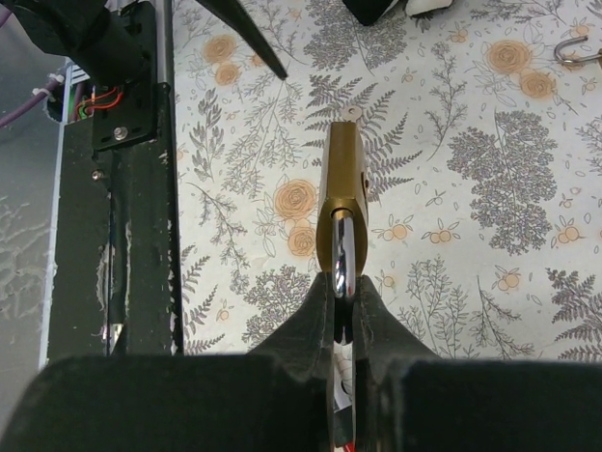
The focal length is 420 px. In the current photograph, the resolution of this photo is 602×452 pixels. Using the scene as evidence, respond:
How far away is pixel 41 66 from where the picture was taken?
21.47 inches

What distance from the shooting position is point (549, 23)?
1.210 ft

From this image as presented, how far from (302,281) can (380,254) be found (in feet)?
0.224

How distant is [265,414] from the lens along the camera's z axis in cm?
3.5

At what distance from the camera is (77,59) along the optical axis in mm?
441

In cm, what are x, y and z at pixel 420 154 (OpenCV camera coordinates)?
(10.5, -6.3, 35.9)

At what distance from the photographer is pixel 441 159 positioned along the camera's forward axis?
0.351 meters

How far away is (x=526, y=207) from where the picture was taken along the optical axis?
0.315 m

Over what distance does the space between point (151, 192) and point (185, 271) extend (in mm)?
95

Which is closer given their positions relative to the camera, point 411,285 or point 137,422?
point 137,422

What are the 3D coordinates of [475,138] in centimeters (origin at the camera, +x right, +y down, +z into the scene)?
(15.2, -7.6, 34.9)

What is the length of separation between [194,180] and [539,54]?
34.5cm

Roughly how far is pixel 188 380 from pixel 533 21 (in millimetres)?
460

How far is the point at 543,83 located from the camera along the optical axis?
1.144ft

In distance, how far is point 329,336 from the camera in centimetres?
9.1

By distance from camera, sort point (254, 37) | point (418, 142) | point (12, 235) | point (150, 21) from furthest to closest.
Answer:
point (150, 21) → point (12, 235) → point (418, 142) → point (254, 37)

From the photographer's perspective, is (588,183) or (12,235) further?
(12,235)

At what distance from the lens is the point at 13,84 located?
54.6 centimetres

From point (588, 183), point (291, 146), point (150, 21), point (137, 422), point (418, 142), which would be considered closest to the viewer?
point (137, 422)

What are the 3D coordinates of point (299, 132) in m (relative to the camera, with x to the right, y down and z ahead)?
(0.000, -0.089, 0.403)

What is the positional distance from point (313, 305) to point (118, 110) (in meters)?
0.433

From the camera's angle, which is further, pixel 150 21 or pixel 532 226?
pixel 150 21

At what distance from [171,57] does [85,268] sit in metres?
0.252
